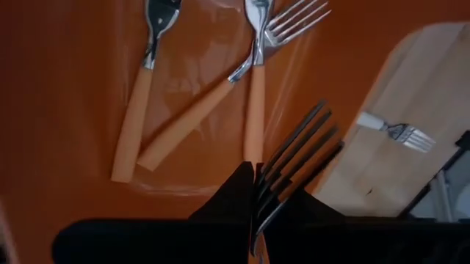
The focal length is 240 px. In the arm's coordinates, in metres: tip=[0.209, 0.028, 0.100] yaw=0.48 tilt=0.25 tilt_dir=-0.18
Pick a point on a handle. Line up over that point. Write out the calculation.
Handle: pixel (126, 154)
Where the gripper would land: (223, 98)
Gap right in the image ≈ -0.086 m
Gap up in the image ≈ -0.042 m
Image right, in the arm's axes = (cos(yaw), sin(yaw)) = (cos(0.48), sin(0.48)) = (0.887, 0.462)
Image up, in the arm's axes = (-sin(yaw), cos(yaw)) = (-0.462, 0.887)
Move = gap right × image right + gap up × image up = -0.086 × (0.887, 0.462) + (-0.042) × (-0.462, 0.887) = (-0.057, -0.077) m
Goal = tip + move = (0.209, 0.028) + (-0.057, -0.077) = (0.152, -0.049) m
Length of the move = √((-0.057)² + (-0.077)²) = 0.096 m
Already lined up (within 0.02 m)? 0.096 ≥ 0.02, so no
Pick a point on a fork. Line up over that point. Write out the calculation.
Fork: pixel (404, 133)
Where the gripper would land: (223, 98)
Gap right in the image ≈ 0.231 m
Gap up in the image ≈ -0.074 m
Image right, in the arm's axes = (cos(yaw), sin(yaw)) = (cos(0.48), sin(0.48)) = (0.887, 0.462)
Image up, in the arm's axes = (-sin(yaw), cos(yaw)) = (-0.462, 0.887)
Move = gap right × image right + gap up × image up = 0.231 × (0.887, 0.462) + (-0.074) × (-0.462, 0.887) = (0.239, 0.041) m
Goal = tip + move = (0.209, 0.028) + (0.239, 0.041) = (0.448, 0.069) m
Length of the move = √(0.239² + 0.041²) = 0.242 m
Already lined up (within 0.02 m)? 0.242 ≥ 0.02, so no
